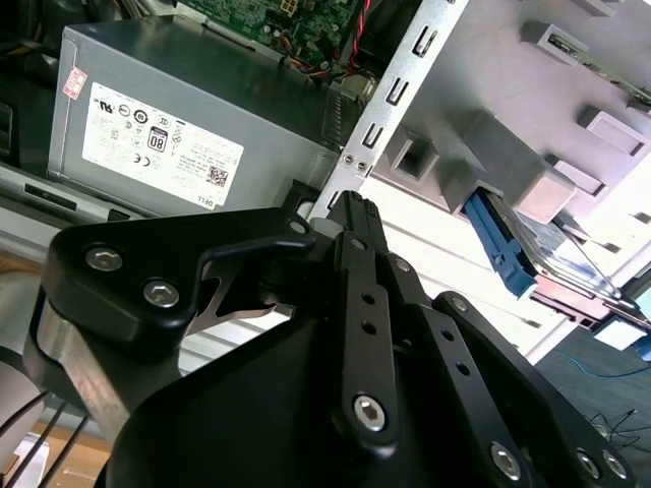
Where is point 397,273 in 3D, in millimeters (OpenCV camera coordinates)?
(21, 9, 118)

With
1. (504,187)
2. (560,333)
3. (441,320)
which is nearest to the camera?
(441,320)

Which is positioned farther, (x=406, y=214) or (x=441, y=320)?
(x=406, y=214)

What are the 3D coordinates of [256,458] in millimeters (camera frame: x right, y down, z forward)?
(-10, 31, 58)

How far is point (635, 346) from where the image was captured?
0.27 metres

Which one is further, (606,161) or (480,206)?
(606,161)

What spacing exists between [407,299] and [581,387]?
2.05m

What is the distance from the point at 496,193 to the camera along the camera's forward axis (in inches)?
13.17

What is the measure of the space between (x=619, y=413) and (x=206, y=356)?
2.07 meters

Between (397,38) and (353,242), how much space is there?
0.356ft

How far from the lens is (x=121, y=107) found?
0.20 m

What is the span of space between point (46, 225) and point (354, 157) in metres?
0.39

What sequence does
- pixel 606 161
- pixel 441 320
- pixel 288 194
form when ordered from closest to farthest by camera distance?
pixel 441 320 → pixel 288 194 → pixel 606 161

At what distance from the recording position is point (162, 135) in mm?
203

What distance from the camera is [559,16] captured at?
297 millimetres

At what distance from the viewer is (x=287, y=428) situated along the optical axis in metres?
0.06

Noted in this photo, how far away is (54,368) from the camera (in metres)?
0.08

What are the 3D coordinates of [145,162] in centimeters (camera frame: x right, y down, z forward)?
(-9.4, -4.2, 21.1)

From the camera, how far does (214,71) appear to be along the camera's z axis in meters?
0.22

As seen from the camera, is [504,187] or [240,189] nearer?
[240,189]

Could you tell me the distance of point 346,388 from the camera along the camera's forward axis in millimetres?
66

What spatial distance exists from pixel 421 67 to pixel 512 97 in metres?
0.20

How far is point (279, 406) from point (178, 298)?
2.7cm
